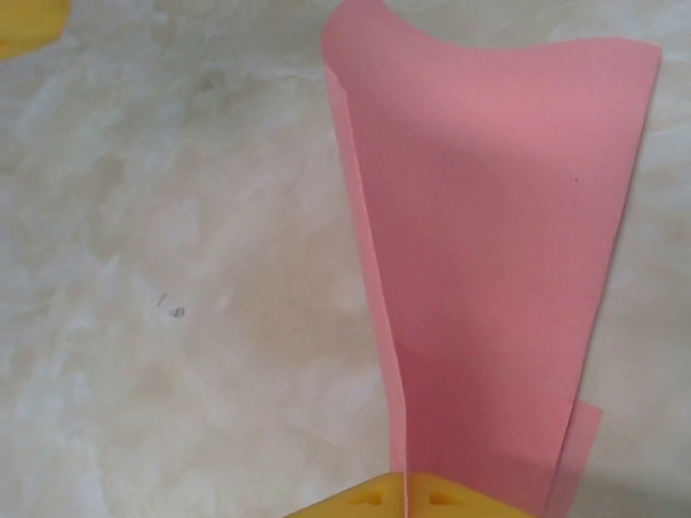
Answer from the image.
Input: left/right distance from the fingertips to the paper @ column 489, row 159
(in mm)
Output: Right: 22 mm
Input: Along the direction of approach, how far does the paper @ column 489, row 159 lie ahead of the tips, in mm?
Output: 70 mm
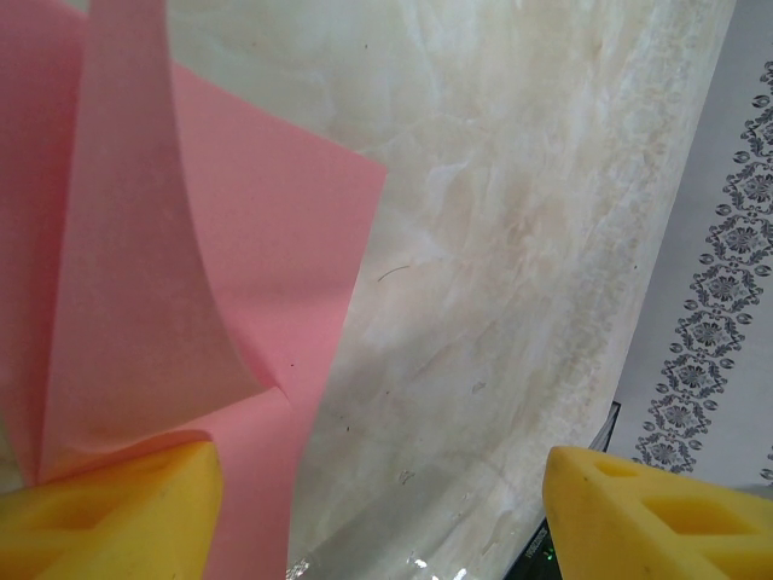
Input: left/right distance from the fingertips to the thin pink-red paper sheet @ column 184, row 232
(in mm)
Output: Left: 32 mm
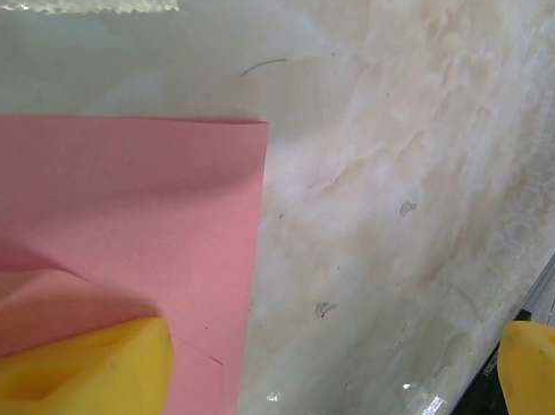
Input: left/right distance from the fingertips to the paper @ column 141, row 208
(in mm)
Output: Left: 37 mm
